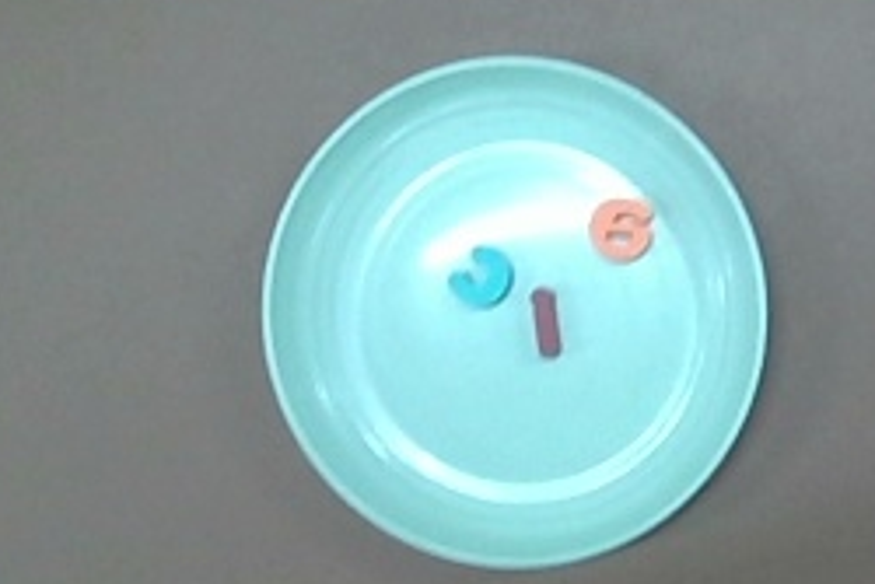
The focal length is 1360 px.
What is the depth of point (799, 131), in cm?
53.7
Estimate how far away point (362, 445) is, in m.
0.547
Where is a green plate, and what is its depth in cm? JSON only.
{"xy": [351, 403], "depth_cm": 54.6}
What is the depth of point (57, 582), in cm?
57.4
